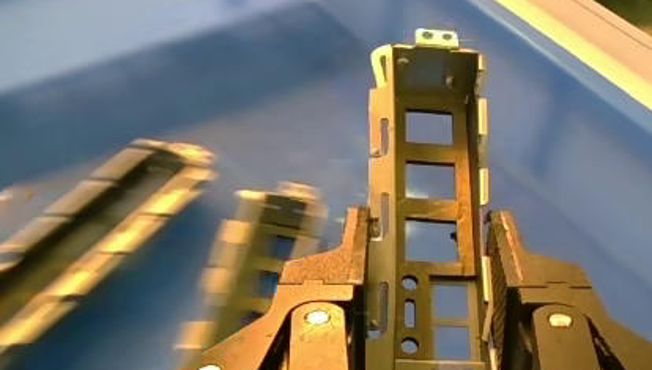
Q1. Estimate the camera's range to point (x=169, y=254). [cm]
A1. 30.3

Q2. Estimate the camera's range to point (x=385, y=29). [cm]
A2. 40.2

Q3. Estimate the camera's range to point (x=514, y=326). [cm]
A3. 11.6

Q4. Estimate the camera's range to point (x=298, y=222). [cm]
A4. 28.8

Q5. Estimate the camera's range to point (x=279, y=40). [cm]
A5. 42.0

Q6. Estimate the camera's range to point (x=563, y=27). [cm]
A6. 42.6

